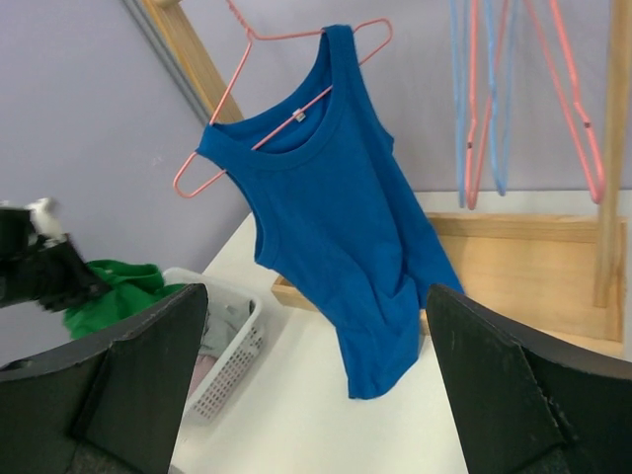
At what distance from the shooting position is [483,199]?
2.603 feet

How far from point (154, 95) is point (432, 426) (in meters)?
0.906

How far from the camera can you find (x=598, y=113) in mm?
602

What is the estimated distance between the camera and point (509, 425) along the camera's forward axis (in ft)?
0.281

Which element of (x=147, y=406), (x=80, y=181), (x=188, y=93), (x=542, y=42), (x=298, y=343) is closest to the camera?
(x=147, y=406)

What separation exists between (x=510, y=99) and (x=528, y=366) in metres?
0.686

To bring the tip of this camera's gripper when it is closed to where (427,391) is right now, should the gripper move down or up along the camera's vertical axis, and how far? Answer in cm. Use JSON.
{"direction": "down", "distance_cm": 20.1}

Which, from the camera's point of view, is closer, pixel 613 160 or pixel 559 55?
pixel 613 160

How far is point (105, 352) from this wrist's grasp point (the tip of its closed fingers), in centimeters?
8.0

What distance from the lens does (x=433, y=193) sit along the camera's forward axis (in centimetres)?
87.6

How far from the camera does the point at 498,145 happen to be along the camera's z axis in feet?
2.348

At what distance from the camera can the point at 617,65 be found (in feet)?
1.076

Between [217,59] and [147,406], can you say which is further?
[217,59]

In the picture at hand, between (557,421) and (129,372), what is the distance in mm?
89

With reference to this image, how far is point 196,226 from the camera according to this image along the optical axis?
1047 millimetres

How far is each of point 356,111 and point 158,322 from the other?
531 millimetres

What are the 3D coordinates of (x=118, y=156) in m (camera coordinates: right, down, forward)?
(-0.453, -0.191, 0.865)

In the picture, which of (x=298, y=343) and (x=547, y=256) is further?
(x=298, y=343)

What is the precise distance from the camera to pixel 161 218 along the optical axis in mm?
963

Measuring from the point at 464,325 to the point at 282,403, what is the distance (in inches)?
23.57

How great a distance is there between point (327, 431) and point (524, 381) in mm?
565

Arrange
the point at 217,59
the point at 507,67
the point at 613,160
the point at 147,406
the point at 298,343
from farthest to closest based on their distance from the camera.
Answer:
the point at 217,59 > the point at 298,343 > the point at 507,67 > the point at 613,160 > the point at 147,406

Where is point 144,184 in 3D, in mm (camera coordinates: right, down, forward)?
(-419, -136, 920)

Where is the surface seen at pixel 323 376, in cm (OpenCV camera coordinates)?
(0.6, 22.9, 65.1)

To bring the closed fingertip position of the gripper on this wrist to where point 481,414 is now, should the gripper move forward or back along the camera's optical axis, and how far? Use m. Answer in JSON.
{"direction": "back", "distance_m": 0.049}

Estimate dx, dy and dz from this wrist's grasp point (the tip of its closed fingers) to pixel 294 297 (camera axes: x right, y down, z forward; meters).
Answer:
(-0.048, 0.091, 0.609)

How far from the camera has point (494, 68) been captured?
23.91 inches
